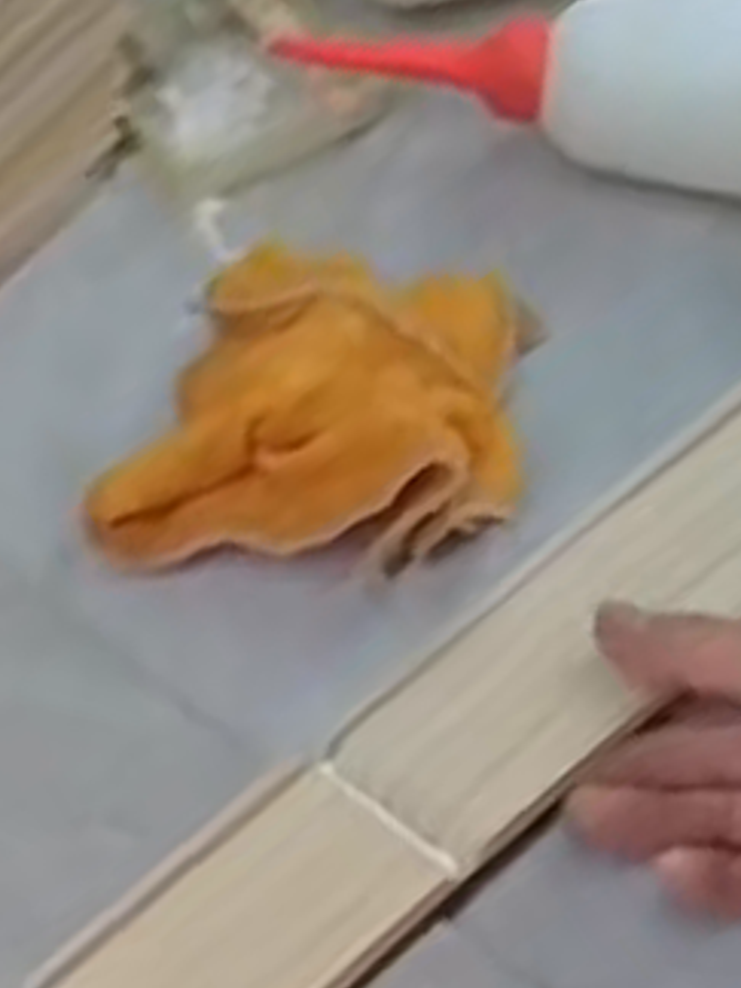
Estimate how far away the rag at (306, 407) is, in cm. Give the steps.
Edge pixels: (90, 489), (522, 489)
Physical size ~ 11.9 cm
Apparent size = 522 - 90 = 432 px
Focal length ~ 1900 px
Depth = focal length * physical size / apparent size = 1900 * 11.9 / 432 = 52.3 cm
